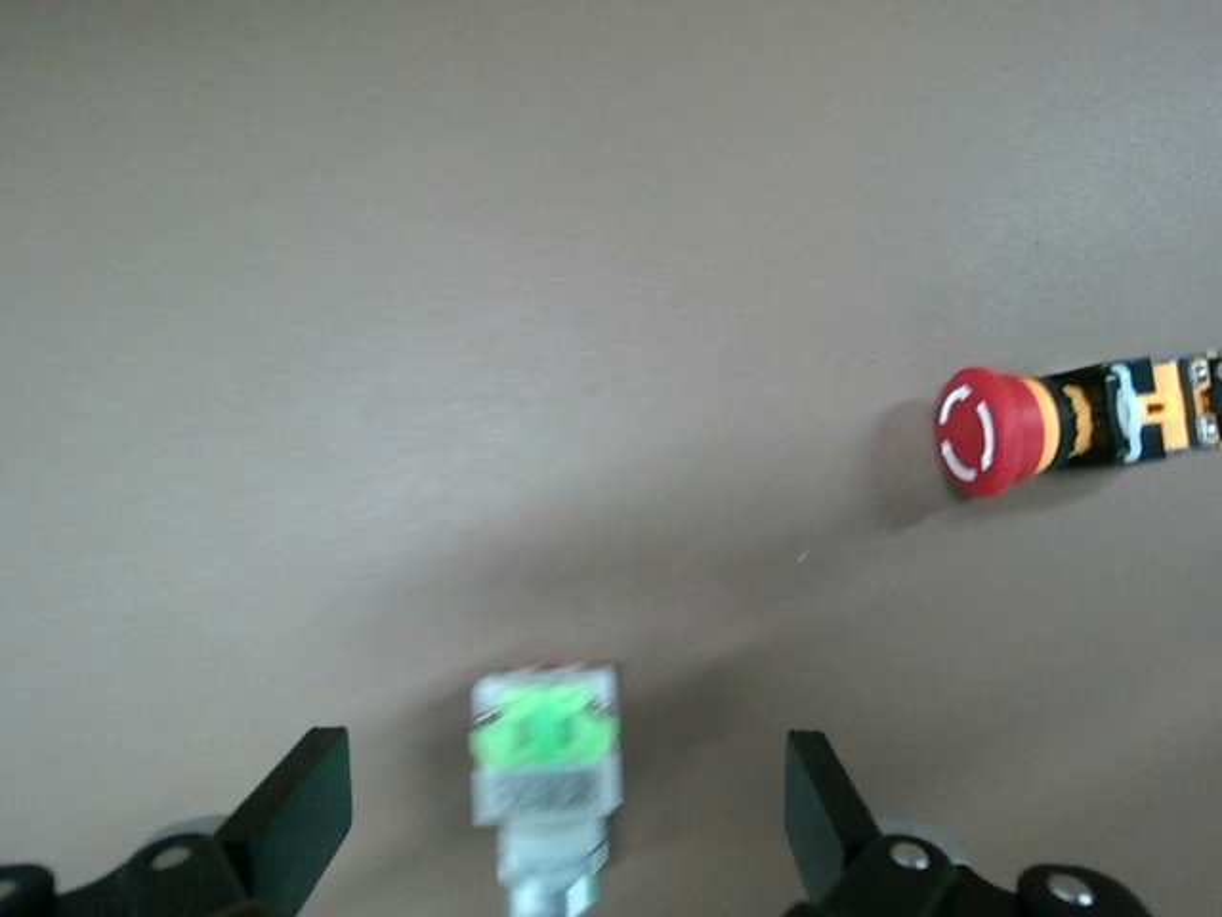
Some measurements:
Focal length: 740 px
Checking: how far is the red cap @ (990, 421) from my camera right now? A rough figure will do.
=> 0.21m
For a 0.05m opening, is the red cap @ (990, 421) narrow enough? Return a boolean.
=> true
